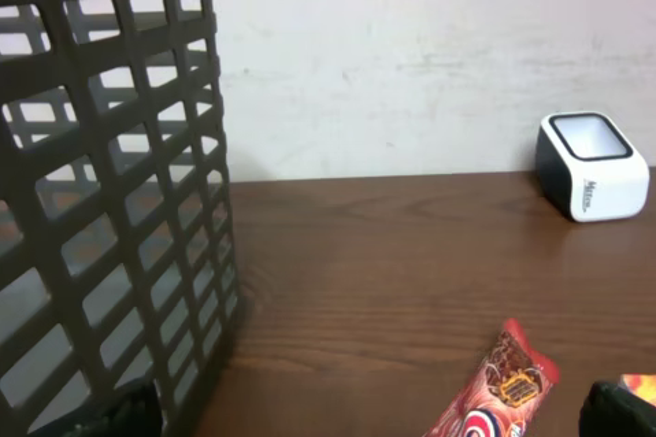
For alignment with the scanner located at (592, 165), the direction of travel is right.
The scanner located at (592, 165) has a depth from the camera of 45.7 centimetres.
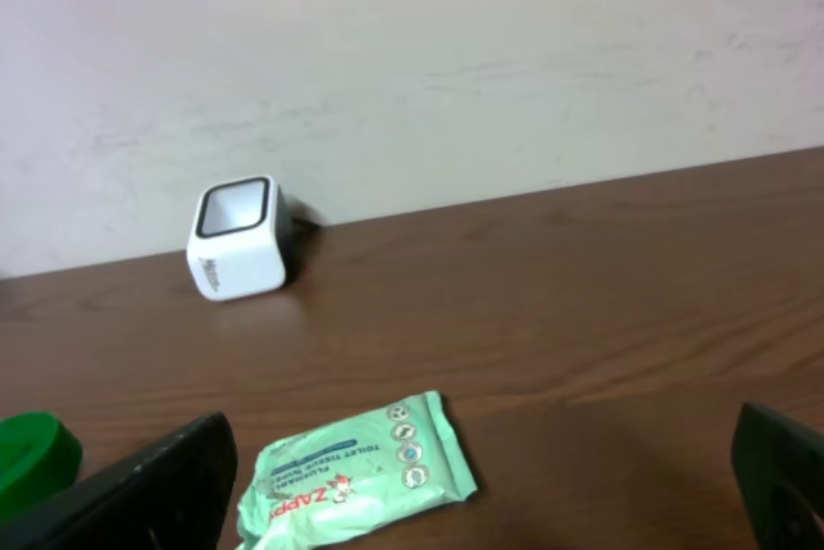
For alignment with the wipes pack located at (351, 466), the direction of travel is left.
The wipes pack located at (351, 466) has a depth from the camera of 26.5 centimetres.
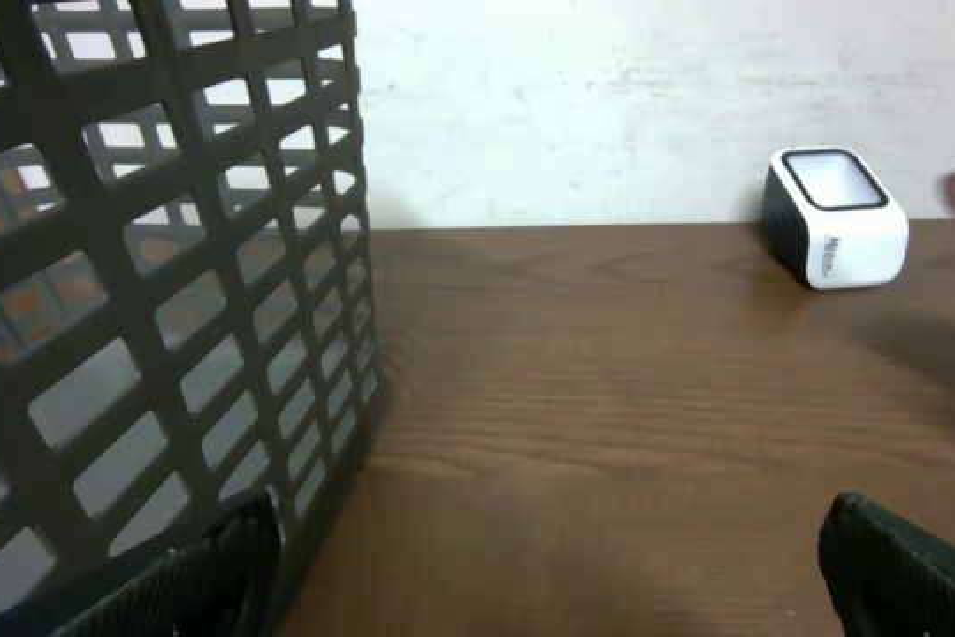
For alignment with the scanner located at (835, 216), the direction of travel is right.
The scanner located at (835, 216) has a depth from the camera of 45.7 centimetres.
